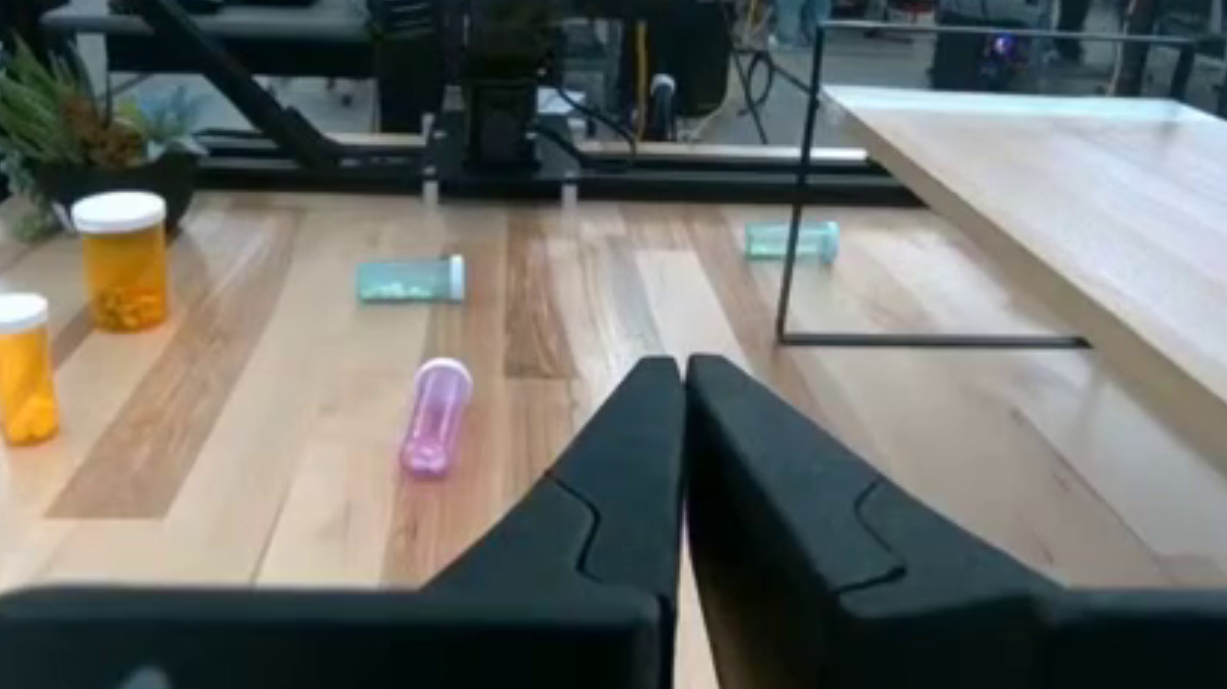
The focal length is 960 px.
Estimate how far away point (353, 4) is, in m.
1.191
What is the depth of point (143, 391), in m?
0.457
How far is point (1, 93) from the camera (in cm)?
58.6
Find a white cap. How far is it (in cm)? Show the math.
Pixel: (122, 211)
Endpoints: (72, 212), (164, 212)
Size in pixels = 164 - 72 = 92 px
Physical size ~ 4.5 cm
Depth = focal length * physical size / size in pixels = 960 * 4.5 / 92 = 47.0 cm
